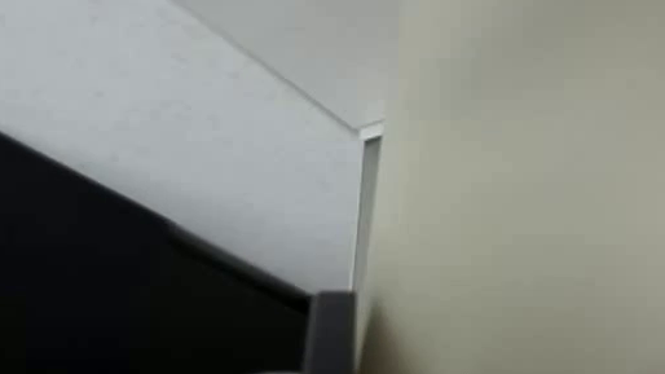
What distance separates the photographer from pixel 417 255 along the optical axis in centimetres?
13.8

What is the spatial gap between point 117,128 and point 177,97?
0.04 meters

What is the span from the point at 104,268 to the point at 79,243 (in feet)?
0.05

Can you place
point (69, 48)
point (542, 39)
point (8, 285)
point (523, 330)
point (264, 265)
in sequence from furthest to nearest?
point (264, 265) > point (8, 285) > point (69, 48) > point (542, 39) > point (523, 330)

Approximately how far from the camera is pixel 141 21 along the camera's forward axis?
0.29 metres

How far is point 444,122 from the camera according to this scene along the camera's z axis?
14.8 cm

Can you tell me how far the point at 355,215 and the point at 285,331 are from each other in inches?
3.75

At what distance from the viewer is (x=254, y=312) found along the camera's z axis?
443mm

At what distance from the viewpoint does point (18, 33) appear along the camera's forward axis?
0.30 meters

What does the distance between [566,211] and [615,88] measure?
0.077 feet

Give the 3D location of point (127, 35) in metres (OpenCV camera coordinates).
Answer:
(-0.061, -0.045, 0.293)

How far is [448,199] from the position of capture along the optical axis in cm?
13.9

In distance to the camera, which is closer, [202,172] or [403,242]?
[403,242]

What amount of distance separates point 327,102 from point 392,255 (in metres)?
0.13

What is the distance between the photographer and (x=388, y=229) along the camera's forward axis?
14.6cm

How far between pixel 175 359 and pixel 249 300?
0.05 m

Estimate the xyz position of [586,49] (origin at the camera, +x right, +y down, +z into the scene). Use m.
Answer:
(0.039, -0.021, 0.145)

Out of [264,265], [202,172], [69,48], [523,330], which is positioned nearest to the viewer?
[523,330]

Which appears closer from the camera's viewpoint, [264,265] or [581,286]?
[581,286]

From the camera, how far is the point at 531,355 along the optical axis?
121 millimetres

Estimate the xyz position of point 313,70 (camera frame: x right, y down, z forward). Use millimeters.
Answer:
(-5, -31, 256)

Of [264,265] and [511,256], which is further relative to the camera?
[264,265]

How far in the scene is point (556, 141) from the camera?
0.449 feet
